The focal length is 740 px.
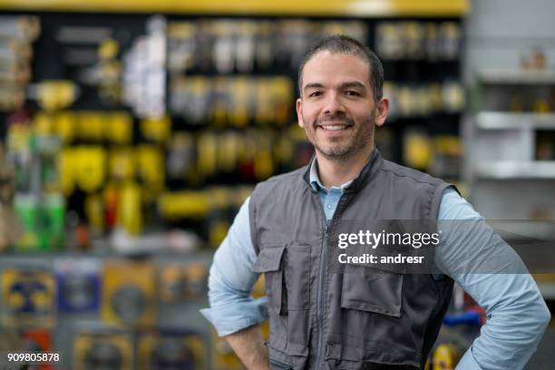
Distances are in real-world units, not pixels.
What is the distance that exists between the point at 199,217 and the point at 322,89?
4.03m

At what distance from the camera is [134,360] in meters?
2.79

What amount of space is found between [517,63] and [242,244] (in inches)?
185

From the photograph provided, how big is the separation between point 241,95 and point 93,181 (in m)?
1.20

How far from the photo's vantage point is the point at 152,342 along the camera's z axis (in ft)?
10.1

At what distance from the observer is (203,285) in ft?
10.7

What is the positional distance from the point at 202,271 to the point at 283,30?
255 centimetres

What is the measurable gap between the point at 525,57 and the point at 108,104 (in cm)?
313

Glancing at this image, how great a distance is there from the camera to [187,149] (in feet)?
17.2

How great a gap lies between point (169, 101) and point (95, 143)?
0.61 m

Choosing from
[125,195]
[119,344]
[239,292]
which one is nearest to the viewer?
[239,292]

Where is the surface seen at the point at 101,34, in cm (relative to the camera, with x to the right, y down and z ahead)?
(-126, -108, 530)

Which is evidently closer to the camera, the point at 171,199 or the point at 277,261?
the point at 277,261

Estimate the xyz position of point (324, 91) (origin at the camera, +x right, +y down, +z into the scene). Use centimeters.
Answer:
(8, -17, 134)

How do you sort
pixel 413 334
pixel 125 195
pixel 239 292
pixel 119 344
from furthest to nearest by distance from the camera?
1. pixel 125 195
2. pixel 119 344
3. pixel 239 292
4. pixel 413 334

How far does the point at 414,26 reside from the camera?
537 centimetres

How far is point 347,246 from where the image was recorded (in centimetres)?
132

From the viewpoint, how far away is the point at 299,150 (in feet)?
17.2

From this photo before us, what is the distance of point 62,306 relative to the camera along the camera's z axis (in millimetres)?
3131

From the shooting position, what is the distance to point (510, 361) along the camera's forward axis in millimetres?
1249

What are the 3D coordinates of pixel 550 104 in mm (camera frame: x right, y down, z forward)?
(2048, -603, 5562)

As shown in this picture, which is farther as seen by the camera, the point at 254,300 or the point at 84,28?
the point at 84,28
